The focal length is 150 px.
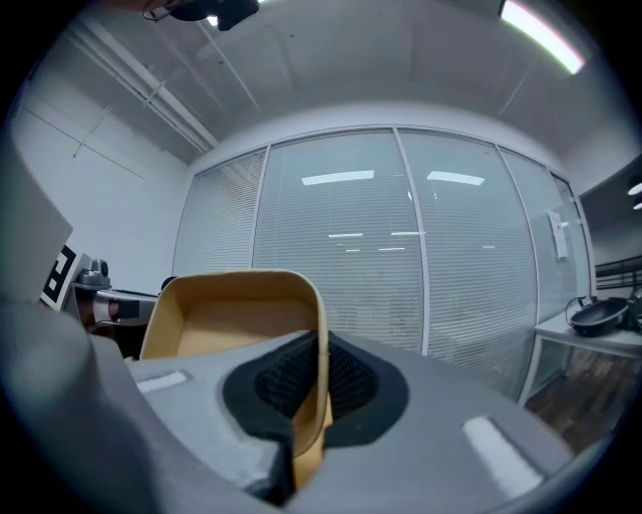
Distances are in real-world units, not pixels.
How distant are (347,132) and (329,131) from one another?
15.0cm

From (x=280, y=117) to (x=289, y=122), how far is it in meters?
0.195

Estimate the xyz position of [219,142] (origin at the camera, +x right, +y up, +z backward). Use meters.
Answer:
(-1.266, 1.384, -1.384)

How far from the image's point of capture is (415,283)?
0.762 metres

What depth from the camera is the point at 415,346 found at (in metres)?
0.699

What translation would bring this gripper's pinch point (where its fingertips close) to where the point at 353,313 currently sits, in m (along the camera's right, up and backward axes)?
(0.180, -0.275, -0.701)

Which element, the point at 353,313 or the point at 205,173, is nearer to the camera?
the point at 353,313

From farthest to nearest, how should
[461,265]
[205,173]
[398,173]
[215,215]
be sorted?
[205,173] > [215,215] > [398,173] > [461,265]

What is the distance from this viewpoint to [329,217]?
3.073ft

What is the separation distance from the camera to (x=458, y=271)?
711 mm

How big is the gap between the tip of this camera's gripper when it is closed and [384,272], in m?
0.790

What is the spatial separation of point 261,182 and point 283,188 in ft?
0.717

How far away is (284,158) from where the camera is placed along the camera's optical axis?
1.112 metres

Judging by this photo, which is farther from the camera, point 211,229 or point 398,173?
point 211,229

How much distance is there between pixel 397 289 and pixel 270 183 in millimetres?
1158

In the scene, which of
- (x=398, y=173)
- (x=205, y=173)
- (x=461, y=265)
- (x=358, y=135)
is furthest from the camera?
(x=205, y=173)

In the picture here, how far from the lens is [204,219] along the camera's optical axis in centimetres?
117.6

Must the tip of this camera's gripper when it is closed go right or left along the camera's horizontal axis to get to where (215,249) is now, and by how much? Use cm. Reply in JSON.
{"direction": "left", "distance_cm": 86.5}

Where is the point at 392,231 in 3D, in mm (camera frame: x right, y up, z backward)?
(411, 139, -839)

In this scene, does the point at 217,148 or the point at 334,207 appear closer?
the point at 334,207

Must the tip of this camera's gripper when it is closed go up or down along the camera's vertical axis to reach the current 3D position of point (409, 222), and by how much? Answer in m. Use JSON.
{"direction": "up", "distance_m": 0.249}

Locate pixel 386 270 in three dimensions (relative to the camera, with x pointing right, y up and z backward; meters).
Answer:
(0.359, -0.087, -0.811)

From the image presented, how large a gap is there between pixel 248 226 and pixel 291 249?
1.327 feet

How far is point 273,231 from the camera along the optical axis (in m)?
1.002

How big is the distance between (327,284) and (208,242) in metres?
1.071

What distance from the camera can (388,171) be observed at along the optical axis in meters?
0.908

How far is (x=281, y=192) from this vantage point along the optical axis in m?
1.049
